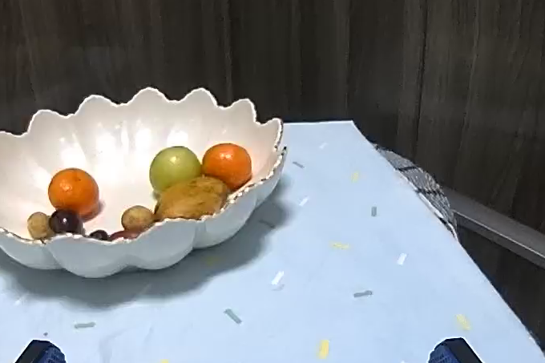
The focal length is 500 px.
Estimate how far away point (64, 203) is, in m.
0.40
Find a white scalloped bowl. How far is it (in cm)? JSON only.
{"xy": [111, 140], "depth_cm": 51.4}
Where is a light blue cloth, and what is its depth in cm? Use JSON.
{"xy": [245, 356], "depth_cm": 28.9}
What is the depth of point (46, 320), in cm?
32.2
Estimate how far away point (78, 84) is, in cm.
67.5
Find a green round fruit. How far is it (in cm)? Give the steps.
Pixel: (174, 165)
Edge pixels: (149, 176), (195, 156)
Size in pixels = sqrt((195 - 149)^2 + (176 - 156)^2) = 50 px
Real size ≈ 4.5 cm
Depth = focal length * real size / size in pixels = 500 * 4.5 / 50 = 45.0 cm
